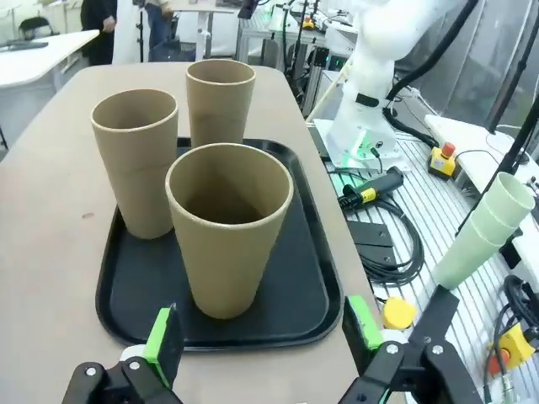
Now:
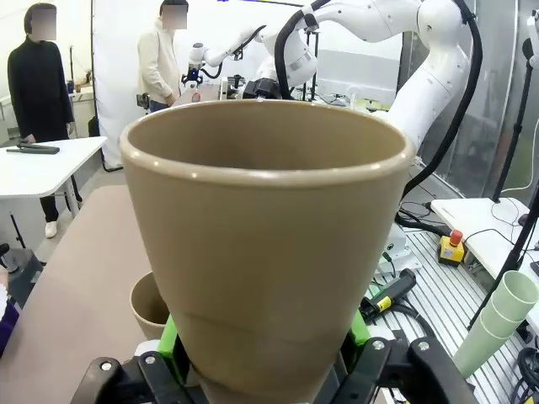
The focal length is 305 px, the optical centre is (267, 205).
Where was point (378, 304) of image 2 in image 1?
[362, 193]
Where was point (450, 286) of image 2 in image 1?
[438, 196]
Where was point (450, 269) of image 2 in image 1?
[440, 181]
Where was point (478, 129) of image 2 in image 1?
[482, 76]
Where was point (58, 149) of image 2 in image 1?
[47, 43]
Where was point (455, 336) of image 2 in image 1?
[440, 243]
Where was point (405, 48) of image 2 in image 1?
out of view
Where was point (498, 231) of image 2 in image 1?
[492, 155]
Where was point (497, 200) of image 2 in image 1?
[492, 132]
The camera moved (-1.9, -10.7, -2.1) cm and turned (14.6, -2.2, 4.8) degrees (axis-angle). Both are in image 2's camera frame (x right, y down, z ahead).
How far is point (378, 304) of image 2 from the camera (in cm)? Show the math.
Match in image 1: (362, 193)
Lens distortion: too large to triangulate
Depth ≈ 63.4 cm
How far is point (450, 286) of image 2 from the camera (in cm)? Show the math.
Match in image 1: (438, 196)
Lens distortion: too large to triangulate
Depth ≈ 72.8 cm
